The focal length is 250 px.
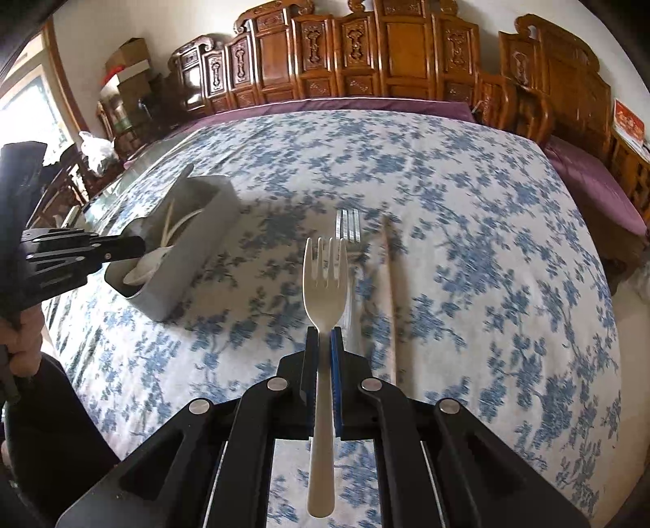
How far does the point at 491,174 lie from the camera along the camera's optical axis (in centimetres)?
31.8

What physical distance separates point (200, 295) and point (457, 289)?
271 millimetres

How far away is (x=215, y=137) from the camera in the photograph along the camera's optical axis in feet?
1.97

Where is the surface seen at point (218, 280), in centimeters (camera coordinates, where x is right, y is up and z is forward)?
(-12.0, -0.7, 26.9)

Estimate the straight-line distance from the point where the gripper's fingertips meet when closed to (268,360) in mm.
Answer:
99

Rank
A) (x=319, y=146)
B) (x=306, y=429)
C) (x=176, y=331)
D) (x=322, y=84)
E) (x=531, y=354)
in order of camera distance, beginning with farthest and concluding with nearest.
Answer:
(x=322, y=84) > (x=319, y=146) > (x=176, y=331) > (x=531, y=354) > (x=306, y=429)

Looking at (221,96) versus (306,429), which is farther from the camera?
(221,96)

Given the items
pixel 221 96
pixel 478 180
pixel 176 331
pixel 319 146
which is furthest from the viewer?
pixel 221 96

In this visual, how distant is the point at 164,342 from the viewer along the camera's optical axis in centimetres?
23.0

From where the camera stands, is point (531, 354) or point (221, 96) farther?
point (221, 96)

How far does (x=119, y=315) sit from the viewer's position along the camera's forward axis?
26.4 cm

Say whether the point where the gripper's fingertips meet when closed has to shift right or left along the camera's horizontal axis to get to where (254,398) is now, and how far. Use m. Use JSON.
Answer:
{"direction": "left", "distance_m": 0.023}

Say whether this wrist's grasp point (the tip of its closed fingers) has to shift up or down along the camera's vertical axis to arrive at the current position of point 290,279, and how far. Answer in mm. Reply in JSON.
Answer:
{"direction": "up", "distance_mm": 31}

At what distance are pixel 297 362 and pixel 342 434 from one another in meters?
0.04

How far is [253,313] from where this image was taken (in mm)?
237

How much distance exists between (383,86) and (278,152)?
0.90 meters

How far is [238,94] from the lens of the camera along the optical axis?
3.919 ft

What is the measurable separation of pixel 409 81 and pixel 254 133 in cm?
85.3

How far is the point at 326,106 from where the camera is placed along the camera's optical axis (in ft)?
3.03

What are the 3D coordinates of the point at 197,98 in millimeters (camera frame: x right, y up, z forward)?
(-906, 1258, 1296)

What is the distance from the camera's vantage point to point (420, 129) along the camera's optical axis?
0.43 meters

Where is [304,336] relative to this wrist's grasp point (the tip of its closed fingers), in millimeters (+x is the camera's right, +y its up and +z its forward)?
(-18, -18, 85)

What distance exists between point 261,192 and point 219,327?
22.0 cm

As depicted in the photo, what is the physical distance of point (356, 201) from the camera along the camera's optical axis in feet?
1.02

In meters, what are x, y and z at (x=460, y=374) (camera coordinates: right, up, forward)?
(0.111, -0.081, 0.170)

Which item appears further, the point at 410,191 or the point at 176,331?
the point at 410,191

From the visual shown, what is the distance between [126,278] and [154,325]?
9.0cm
